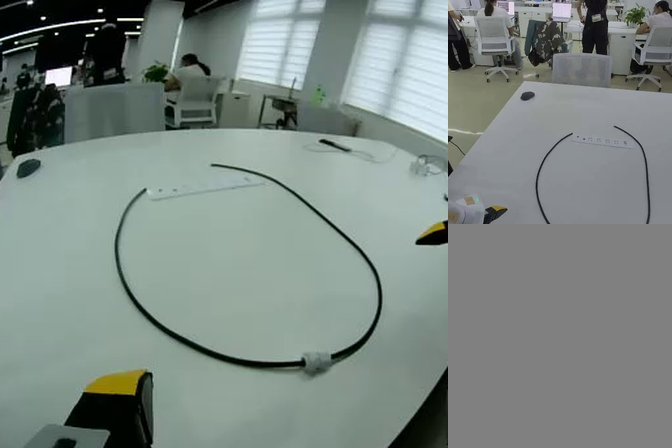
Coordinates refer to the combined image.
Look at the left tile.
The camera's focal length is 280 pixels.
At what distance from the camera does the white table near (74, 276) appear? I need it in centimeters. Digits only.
36.8
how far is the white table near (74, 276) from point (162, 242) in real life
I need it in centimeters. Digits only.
15.8
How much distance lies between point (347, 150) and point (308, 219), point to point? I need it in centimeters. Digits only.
88.4
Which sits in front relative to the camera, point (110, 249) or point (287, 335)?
point (287, 335)
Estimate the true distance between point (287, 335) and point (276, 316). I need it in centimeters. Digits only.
3.1
